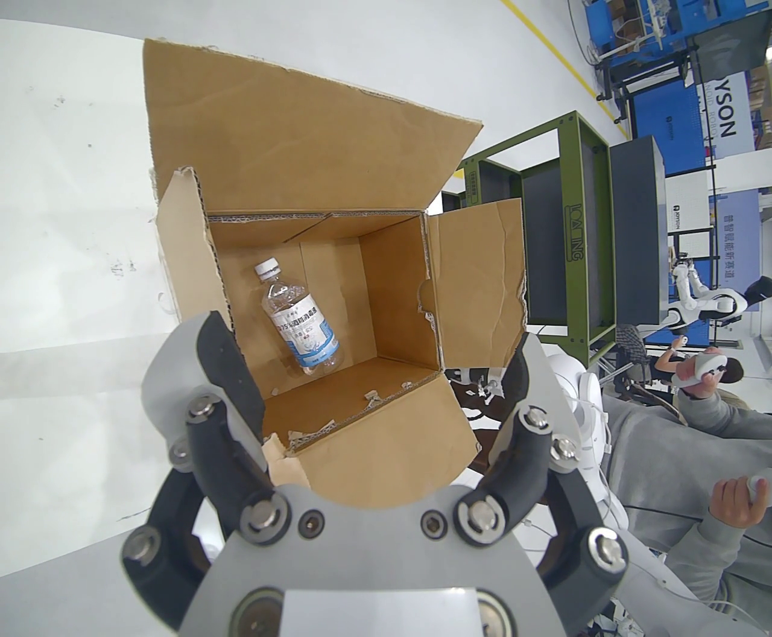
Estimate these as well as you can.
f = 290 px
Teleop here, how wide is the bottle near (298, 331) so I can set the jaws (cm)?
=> approx. 5.6 cm
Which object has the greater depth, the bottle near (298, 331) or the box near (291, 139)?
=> the bottle
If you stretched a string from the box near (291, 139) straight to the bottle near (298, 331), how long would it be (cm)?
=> approx. 19.8 cm
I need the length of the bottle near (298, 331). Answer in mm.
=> approx. 142 mm
